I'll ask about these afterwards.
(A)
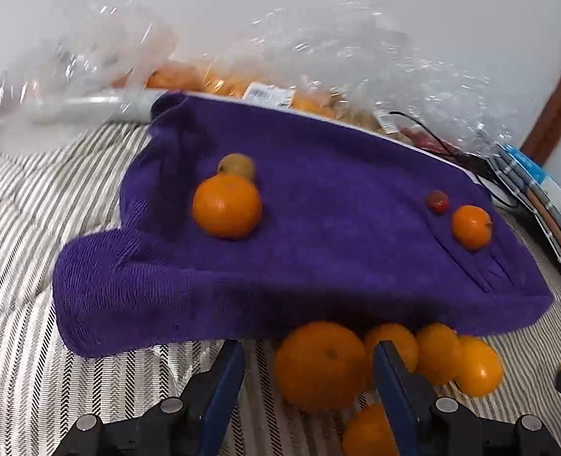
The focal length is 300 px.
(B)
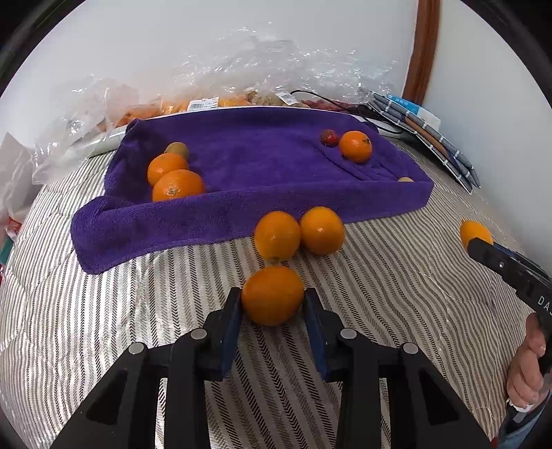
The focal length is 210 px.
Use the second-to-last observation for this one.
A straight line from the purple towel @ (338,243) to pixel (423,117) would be 290mm long.
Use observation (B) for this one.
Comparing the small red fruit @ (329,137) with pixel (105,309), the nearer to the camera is pixel (105,309).
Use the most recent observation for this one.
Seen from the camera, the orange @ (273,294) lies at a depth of 101mm.
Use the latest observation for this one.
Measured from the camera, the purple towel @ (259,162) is 220mm away.
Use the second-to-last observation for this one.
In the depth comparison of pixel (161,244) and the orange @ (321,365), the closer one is the orange @ (321,365).
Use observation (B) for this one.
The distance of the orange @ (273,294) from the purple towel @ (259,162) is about 163mm.
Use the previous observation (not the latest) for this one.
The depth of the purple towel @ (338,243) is 203mm.
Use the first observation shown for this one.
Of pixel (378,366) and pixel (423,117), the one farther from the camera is pixel (423,117).
